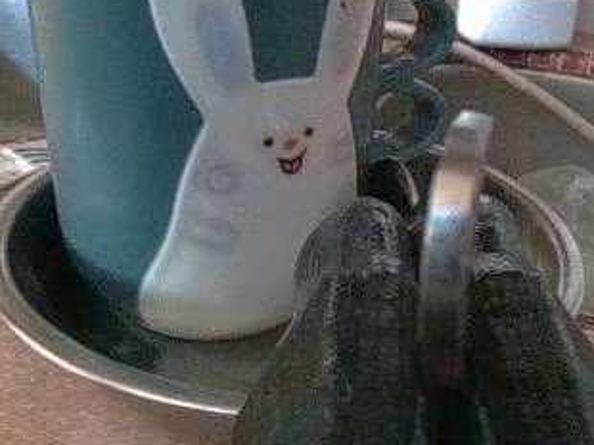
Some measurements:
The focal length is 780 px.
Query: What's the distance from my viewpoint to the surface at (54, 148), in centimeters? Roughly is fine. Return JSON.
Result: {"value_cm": 18}
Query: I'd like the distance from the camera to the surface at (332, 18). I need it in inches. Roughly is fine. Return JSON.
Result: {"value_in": 6}
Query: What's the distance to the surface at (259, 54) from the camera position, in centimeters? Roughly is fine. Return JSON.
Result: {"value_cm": 15}
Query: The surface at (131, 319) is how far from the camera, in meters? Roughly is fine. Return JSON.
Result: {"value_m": 0.19}
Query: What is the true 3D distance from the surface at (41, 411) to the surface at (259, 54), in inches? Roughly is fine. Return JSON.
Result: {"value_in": 4}
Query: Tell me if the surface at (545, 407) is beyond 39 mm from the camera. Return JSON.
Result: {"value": true}
